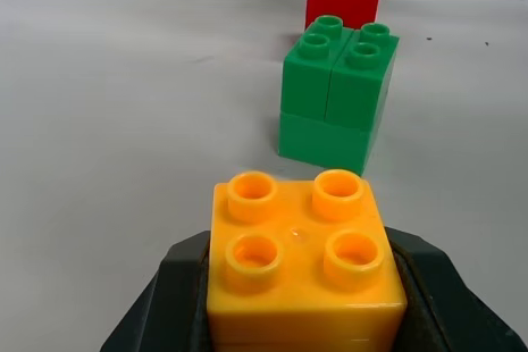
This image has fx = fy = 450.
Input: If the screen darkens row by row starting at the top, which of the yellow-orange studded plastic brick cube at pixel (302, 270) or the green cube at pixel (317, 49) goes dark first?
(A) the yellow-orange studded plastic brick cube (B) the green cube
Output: (B)
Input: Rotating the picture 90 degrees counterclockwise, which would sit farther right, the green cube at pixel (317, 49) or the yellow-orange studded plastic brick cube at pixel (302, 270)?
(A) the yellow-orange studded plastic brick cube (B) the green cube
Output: (A)
